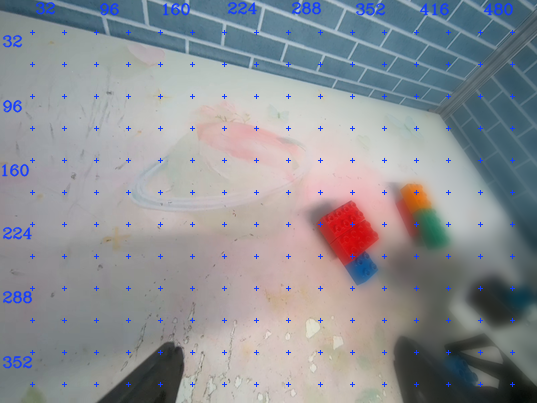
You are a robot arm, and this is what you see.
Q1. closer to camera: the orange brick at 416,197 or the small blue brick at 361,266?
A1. The small blue brick.

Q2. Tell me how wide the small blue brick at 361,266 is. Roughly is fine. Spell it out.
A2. Three centimetres.

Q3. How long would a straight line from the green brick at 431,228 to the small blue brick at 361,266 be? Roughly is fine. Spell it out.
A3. Sixteen centimetres.

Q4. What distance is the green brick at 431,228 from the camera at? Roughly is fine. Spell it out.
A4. Thirty-six centimetres.

